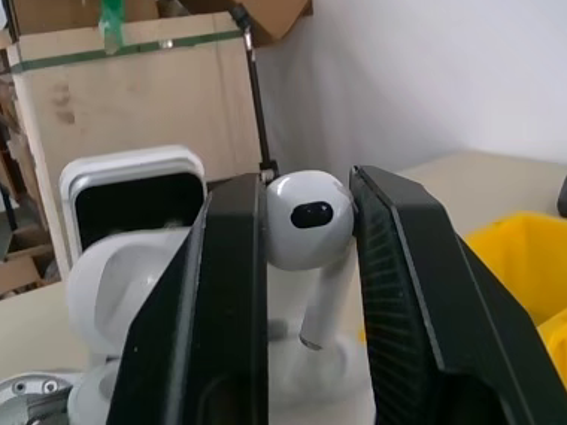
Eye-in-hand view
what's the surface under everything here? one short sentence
It's a plain beige tabletop.
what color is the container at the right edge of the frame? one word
Yellow
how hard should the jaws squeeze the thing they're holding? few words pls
lightly, just enough to hold
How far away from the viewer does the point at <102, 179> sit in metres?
The camera is 0.198 meters from the point at <102, 179>.
